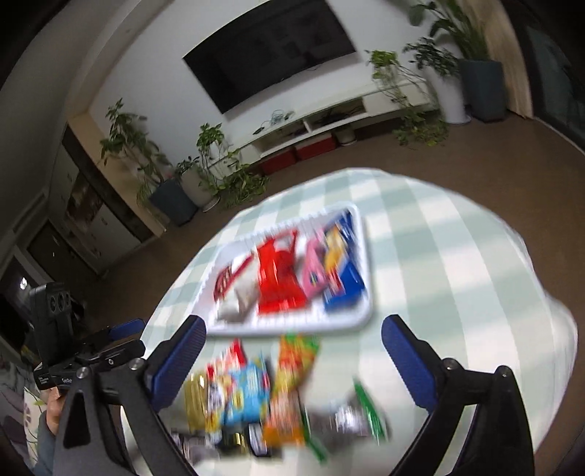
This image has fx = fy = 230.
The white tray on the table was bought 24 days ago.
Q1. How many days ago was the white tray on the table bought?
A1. The white tray was bought 24 days ago.

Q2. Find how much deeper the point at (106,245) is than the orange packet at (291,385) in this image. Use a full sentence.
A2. In this image, the point at (106,245) is behind the orange packet at (291,385) by roughly 2.971 m.

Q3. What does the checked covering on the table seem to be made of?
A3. Fabric or plastic sheeting

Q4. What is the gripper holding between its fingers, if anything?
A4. Nothing

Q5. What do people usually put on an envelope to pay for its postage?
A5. A stamp

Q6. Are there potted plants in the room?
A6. Yes, there are several potted plants in the room.

